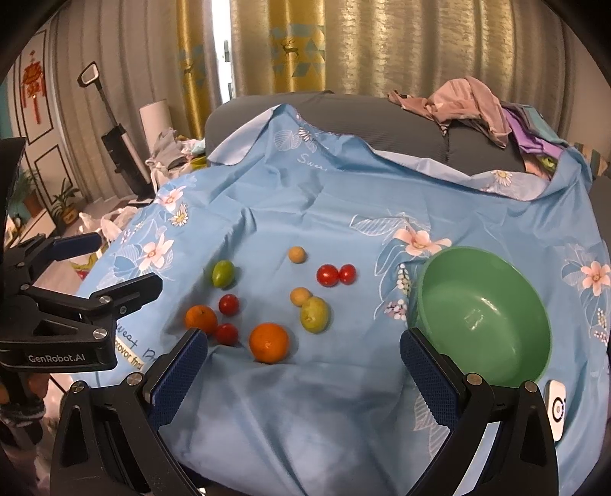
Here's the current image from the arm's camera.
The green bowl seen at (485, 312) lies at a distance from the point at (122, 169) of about 65.6 in.
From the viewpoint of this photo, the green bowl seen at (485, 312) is 10.3 in away.
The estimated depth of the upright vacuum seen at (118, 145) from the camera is 35.3 in.
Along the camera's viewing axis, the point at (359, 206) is 18.0 in out.
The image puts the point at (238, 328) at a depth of 11.3 in.
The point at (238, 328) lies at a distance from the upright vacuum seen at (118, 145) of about 53.8 in.
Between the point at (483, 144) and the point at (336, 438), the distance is 29.5 in.
